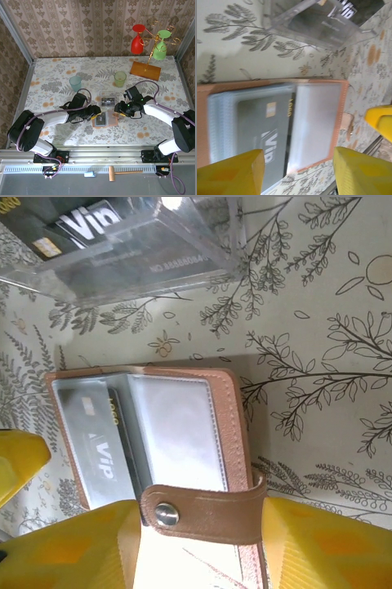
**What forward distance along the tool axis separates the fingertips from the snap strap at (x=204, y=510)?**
0.020 meters

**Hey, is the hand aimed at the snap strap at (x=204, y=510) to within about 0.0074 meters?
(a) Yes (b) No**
b

